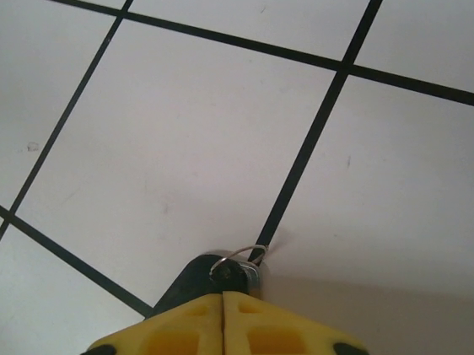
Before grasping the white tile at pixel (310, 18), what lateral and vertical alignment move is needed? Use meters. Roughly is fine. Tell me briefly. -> Jog 0.03 metres to the right and 0.07 metres up.
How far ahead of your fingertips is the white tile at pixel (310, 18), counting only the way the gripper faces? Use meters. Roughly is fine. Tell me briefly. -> Around 0.06 metres forward.
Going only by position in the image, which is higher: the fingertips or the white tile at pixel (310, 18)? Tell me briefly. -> In the image, the white tile at pixel (310, 18) appears higher than the fingertips.
